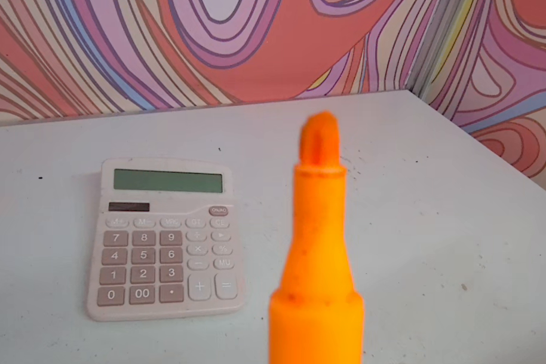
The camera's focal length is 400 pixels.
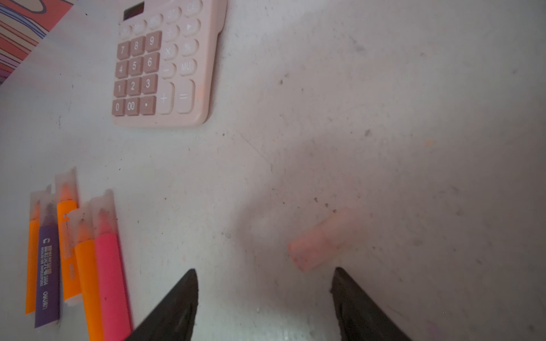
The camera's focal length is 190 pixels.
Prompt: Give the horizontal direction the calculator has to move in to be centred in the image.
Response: right

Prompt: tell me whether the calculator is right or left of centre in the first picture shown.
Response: left

